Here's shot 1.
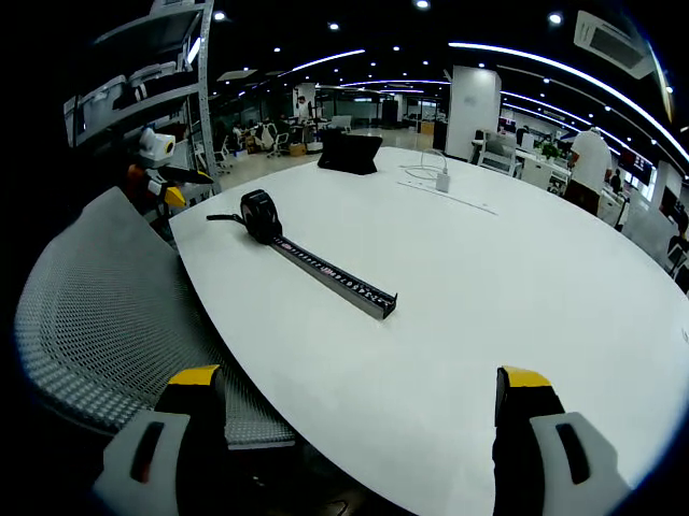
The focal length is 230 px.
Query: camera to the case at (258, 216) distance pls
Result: 13.9 inches
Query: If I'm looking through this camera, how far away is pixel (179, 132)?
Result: 34.9 inches
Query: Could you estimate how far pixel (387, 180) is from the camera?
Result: 25.6 inches
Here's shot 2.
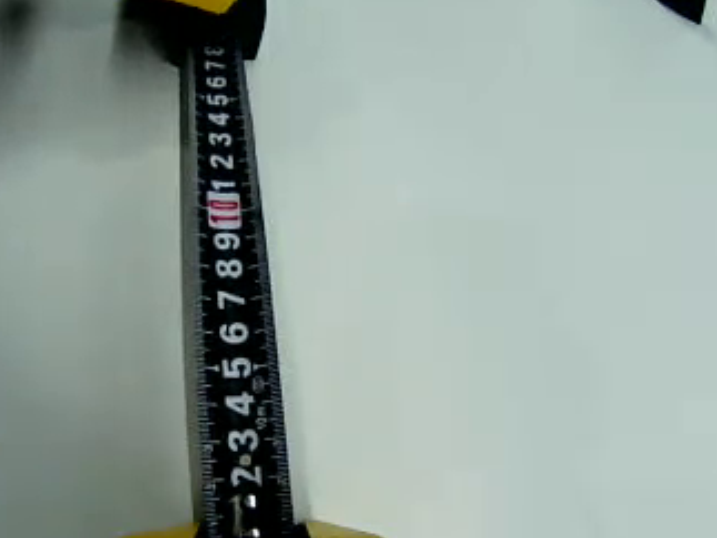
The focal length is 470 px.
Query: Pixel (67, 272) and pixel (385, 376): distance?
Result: 4.3 inches
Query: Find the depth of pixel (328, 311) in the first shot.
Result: 10.3 inches
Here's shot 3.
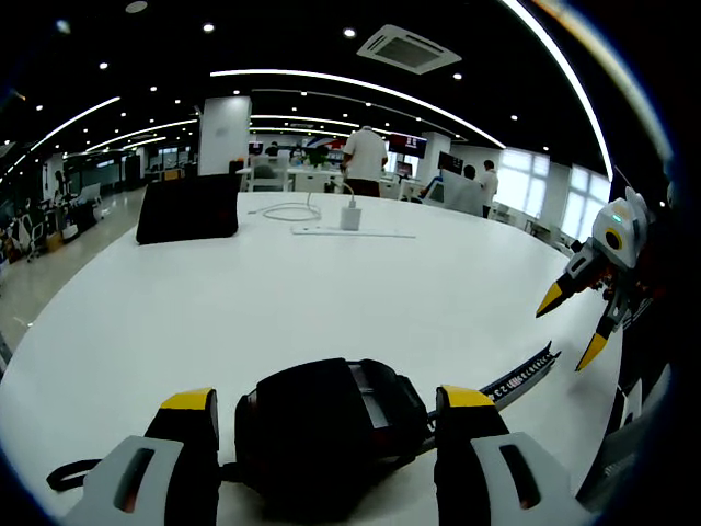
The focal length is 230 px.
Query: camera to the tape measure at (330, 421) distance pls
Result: 2.5 inches
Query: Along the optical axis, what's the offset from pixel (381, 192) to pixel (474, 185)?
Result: -70.9 inches
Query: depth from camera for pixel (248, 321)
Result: 8.5 inches
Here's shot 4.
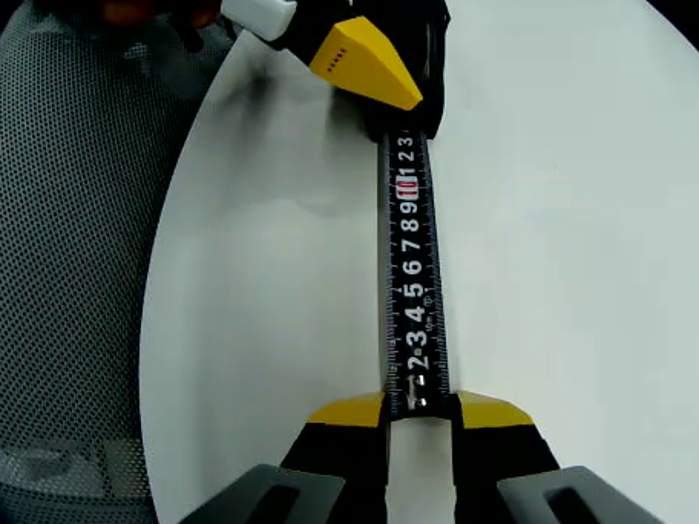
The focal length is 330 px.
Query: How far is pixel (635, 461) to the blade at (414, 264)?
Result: 5.8 inches
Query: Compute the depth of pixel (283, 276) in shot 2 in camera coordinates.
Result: 5.8 inches
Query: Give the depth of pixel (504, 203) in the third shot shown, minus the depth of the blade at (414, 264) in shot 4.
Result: 179.0 inches
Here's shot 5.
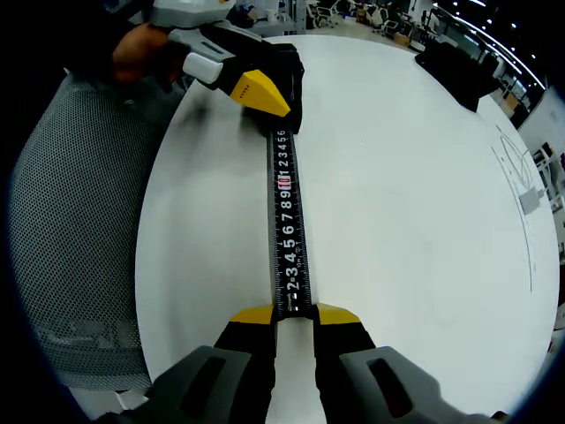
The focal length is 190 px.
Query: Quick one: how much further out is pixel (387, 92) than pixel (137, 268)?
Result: 3.0 inches
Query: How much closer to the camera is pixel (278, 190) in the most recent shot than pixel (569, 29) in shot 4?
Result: 1.8 inches
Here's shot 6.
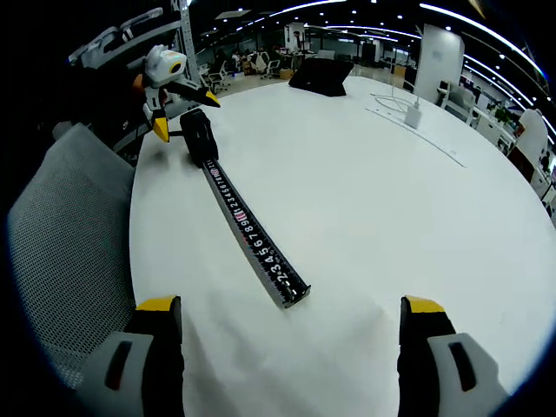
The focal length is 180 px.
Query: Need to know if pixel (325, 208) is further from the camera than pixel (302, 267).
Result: yes
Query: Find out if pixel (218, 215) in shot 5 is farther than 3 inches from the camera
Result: yes
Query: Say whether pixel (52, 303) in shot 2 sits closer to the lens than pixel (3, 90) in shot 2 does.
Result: yes
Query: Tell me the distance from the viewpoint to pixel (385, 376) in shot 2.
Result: 5.6 inches
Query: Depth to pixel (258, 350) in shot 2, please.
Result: 4.9 inches
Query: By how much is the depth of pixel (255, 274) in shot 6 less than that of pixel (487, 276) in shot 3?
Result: 9.2 inches
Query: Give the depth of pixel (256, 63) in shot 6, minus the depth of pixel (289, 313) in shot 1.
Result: 140.6 inches
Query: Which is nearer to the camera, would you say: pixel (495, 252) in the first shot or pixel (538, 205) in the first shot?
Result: pixel (495, 252) in the first shot
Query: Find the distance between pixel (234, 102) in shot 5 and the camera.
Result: 8.2 inches
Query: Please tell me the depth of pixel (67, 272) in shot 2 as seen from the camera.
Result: 5.2 inches
